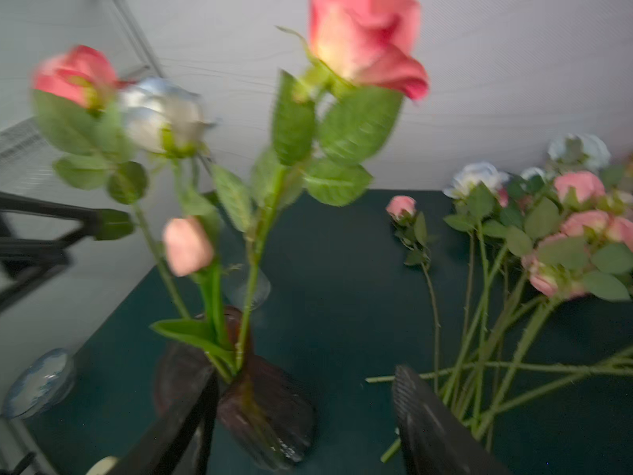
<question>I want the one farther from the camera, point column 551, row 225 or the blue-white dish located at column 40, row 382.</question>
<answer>the blue-white dish located at column 40, row 382</answer>
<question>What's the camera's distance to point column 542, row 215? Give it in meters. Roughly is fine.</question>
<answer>0.42 meters</answer>
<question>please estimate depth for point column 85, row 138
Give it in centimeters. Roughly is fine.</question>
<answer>22 centimeters</answer>
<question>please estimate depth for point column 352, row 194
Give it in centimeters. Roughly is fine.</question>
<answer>19 centimeters</answer>
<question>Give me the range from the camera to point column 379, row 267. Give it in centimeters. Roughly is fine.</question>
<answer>51 centimeters</answer>
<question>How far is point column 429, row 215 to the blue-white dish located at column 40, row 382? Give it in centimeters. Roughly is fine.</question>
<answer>86 centimeters</answer>
